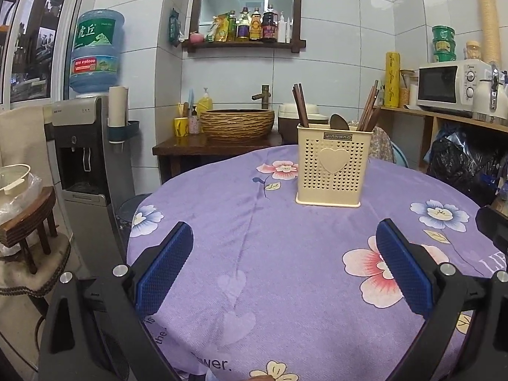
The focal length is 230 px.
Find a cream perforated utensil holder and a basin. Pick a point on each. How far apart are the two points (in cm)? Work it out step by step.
Cream perforated utensil holder: at (331, 173), depth ≈ 42.8 cm
Basin: at (238, 123), depth ≈ 99.5 cm
Gap in the image plane ≈ 34.7 cm
Depth gap = 99.5 − 42.8 = 56.7 cm
Distance = √(gap in the image plane² + depth gap²) = √(34.7² + 56.7²) = 66.5 cm
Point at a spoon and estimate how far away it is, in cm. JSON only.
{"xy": [337, 122], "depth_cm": 45.2}
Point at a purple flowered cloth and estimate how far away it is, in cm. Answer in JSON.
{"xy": [269, 260], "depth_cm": 28.4}
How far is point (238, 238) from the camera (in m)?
0.326
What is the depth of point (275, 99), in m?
1.416
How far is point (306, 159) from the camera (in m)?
0.429
